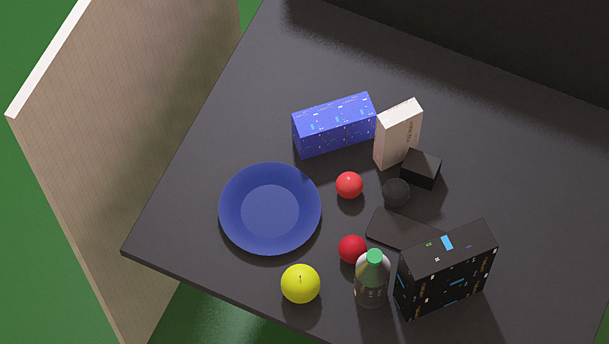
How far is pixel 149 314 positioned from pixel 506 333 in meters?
1.18

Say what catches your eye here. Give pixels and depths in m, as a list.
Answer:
- box (420,168): 2.357 m

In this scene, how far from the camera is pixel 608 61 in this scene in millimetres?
2429

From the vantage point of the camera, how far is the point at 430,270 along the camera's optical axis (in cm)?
208.0

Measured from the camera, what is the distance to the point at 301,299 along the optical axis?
2.25m

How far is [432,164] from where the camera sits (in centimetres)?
236.1

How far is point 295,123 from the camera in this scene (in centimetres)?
235.9

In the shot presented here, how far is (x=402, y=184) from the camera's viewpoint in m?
2.35

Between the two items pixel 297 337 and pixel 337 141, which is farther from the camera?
pixel 297 337

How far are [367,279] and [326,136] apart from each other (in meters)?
0.35

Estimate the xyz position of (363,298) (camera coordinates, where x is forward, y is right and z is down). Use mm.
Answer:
(2250, 113, 242)

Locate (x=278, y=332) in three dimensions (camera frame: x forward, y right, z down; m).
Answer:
(3.234, -0.072, 0.440)

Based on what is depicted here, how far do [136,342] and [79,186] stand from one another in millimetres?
917

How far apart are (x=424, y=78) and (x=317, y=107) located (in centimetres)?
28.0

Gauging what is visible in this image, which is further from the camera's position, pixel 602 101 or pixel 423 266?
pixel 602 101

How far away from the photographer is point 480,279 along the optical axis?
223.3 centimetres

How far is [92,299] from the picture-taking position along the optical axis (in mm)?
3281

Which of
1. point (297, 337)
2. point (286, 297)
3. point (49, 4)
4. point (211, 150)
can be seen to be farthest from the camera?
point (49, 4)
